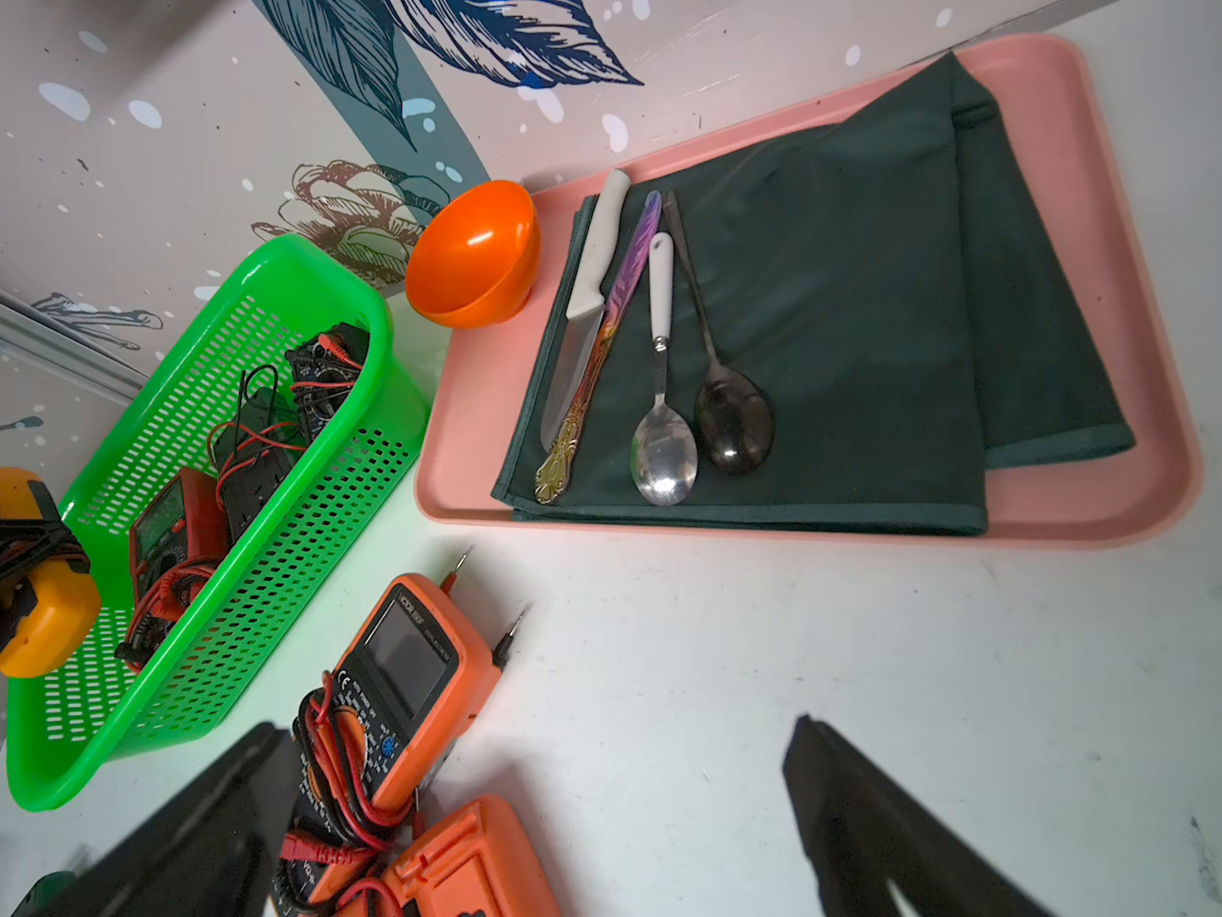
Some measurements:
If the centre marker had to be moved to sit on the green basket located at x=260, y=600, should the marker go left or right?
Left
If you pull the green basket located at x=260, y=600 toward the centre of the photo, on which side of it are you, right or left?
Right
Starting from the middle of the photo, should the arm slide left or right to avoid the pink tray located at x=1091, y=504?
Left
